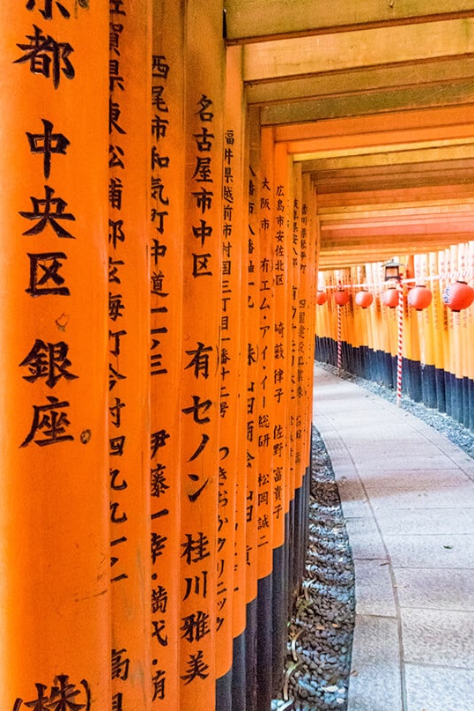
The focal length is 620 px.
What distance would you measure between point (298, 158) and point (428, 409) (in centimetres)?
1052

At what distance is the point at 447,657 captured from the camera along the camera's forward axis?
4021 mm

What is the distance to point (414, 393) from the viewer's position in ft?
49.9

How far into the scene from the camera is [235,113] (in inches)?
99.6

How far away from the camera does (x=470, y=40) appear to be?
271 centimetres

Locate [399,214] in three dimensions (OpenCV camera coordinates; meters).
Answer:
(2.11, -1.83, 8.03)

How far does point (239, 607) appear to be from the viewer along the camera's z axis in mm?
2826

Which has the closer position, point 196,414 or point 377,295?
point 196,414

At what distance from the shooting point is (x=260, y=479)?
368 cm

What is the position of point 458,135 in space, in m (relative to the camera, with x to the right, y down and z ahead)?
(1.47, -1.46, 4.10)

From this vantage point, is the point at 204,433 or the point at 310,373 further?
the point at 310,373

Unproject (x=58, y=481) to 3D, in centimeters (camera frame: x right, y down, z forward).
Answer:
(-31, 22, 108)

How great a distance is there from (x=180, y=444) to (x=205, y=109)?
1.05 metres

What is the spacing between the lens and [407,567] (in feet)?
18.0

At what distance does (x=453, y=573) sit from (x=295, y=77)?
4.30 metres

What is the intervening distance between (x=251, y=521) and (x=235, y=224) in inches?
62.6

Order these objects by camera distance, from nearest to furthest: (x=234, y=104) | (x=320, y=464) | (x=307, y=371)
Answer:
(x=234, y=104), (x=307, y=371), (x=320, y=464)

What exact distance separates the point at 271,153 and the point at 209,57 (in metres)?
1.93

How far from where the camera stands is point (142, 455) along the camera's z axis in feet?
4.74

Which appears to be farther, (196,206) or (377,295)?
(377,295)

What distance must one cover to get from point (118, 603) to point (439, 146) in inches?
179

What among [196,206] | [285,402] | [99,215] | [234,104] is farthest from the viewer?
[285,402]

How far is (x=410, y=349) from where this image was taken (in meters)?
15.4
